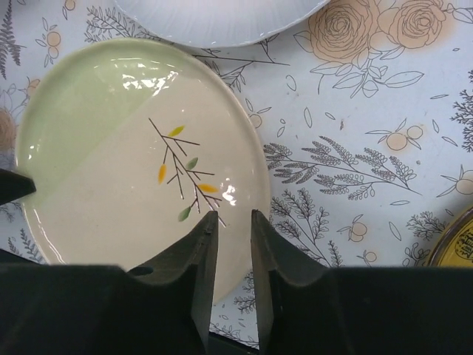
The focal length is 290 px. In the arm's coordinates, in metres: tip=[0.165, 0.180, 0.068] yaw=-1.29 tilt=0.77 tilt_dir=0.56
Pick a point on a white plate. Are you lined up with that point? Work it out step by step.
White plate: at (202, 24)
Going straight down, the gripper lands at: (254, 198)
Error right in the picture: about -0.023 m
Error up in the picture: about 0.103 m
Picture right, in the arm's axes = (cos(yaw), sin(yaw)) = (cos(-1.29), sin(-1.29)) = (0.277, -0.961)
Picture up, in the arm's axes = (-sin(yaw), cos(yaw)) = (0.961, 0.277)
Move = error right * picture right + error up * picture up = -0.023 * (0.277, -0.961) + 0.103 * (0.961, 0.277) = (0.093, 0.051) m
Target = tip + move = (0.165, 0.180) + (0.093, 0.051) = (0.258, 0.231) m
Length of the move = sqrt(0.093^2 + 0.051^2) = 0.106 m
Lined up (within 0.02 m)? 0.106 >= 0.02, so no
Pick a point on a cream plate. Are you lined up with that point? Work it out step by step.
Cream plate: at (137, 142)
Going straight down, the gripper lands at: (254, 198)
Error right in the picture: about -0.087 m
Error up in the picture: about 0.038 m
Picture right, in the arm's axes = (cos(yaw), sin(yaw)) = (cos(-1.29), sin(-1.29)) = (0.277, -0.961)
Picture up, in the arm's axes = (-sin(yaw), cos(yaw)) = (0.961, 0.277)
Move = error right * picture right + error up * picture up = -0.087 * (0.277, -0.961) + 0.038 * (0.961, 0.277) = (0.012, 0.094) m
Target = tip + move = (0.165, 0.180) + (0.012, 0.094) = (0.177, 0.274) m
Length of the move = sqrt(0.012^2 + 0.094^2) = 0.095 m
Lined up (within 0.02 m)? 0.095 >= 0.02, so no
